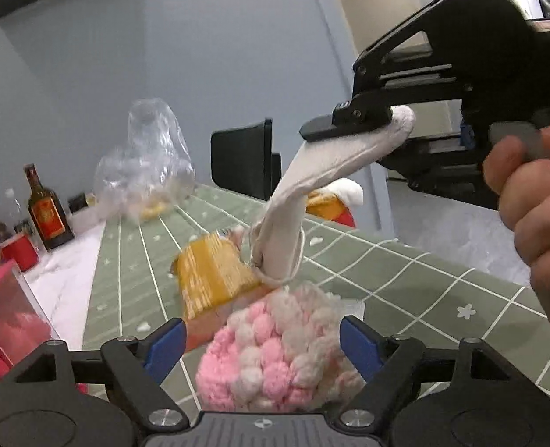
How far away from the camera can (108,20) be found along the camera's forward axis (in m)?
0.84

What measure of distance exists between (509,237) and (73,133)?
1959mm

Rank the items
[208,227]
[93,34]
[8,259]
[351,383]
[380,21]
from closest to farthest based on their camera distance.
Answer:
[351,383] < [208,227] < [8,259] < [93,34] < [380,21]

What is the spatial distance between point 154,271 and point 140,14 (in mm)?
985

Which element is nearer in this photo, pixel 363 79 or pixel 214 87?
pixel 363 79

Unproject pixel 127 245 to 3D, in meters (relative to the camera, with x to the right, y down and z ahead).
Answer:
(-0.266, 0.037, 0.548)

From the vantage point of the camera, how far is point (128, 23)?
0.88 m

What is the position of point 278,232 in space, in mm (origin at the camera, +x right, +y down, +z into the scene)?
(2, 5, 195)

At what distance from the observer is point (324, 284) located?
0.833 feet

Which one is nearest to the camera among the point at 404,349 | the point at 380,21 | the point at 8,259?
the point at 404,349

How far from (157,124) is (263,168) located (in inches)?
18.67

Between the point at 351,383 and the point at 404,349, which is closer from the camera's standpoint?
the point at 404,349

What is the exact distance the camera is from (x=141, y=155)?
0.79m

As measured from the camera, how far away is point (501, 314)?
15.7 centimetres

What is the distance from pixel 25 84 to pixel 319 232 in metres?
1.05

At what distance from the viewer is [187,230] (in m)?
0.50

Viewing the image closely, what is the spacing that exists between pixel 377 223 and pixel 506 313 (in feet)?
4.64

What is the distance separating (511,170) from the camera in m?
0.10

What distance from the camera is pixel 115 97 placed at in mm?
918

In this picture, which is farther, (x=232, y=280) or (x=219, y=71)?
(x=219, y=71)

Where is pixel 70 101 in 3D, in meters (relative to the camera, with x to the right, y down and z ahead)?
(-0.650, -0.404, 0.850)

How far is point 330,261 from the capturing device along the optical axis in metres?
0.28

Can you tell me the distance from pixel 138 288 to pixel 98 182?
428 mm
